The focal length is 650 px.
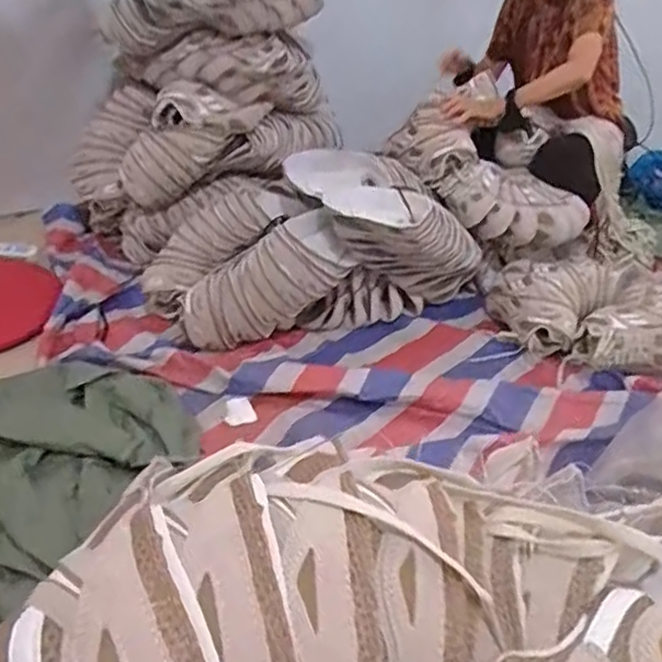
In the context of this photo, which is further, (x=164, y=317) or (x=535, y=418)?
(x=164, y=317)

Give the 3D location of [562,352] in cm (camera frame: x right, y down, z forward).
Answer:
(52.2, 4.8, 146.4)

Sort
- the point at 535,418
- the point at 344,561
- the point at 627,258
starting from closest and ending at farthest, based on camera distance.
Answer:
1. the point at 344,561
2. the point at 535,418
3. the point at 627,258

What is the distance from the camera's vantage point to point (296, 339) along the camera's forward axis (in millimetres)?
1499

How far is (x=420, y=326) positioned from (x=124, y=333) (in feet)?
2.28

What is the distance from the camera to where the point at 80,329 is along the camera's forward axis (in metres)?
1.47

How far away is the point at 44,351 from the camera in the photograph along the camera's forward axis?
4.813ft

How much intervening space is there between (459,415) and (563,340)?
0.33 metres

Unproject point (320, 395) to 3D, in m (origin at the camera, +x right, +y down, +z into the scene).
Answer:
(-0.021, 0.129, 1.305)

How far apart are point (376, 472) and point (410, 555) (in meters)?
0.07

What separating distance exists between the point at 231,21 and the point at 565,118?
926mm

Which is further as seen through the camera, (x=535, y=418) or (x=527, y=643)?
(x=535, y=418)

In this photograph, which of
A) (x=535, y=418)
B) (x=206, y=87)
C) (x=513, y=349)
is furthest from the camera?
(x=206, y=87)

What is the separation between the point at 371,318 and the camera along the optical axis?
155.7cm

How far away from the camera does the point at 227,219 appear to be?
1.51m

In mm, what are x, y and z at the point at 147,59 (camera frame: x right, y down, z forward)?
(-436, -644, 1543)

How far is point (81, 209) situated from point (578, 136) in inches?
56.10

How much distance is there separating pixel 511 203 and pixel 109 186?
1054mm

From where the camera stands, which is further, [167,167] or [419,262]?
[167,167]

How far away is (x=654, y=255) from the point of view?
6.410ft

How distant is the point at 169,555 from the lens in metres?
0.24

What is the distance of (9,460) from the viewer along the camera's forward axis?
110.5 cm

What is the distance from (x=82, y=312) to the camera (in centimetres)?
151.1
